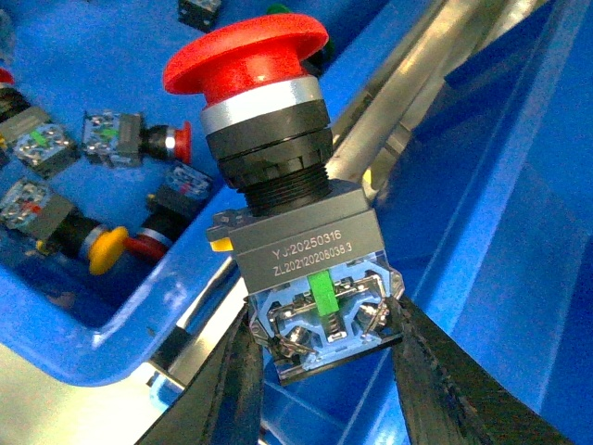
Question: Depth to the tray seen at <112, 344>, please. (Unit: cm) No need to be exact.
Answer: Around 12 cm.

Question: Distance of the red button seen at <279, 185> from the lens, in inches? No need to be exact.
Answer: Around 3 in.

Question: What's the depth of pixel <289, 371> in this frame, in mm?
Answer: Around 91 mm.

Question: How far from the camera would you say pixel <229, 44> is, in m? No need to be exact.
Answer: Around 0.07 m.

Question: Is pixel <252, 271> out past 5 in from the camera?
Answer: Nope.

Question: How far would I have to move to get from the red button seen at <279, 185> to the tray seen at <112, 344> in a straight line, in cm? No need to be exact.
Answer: Around 8 cm.

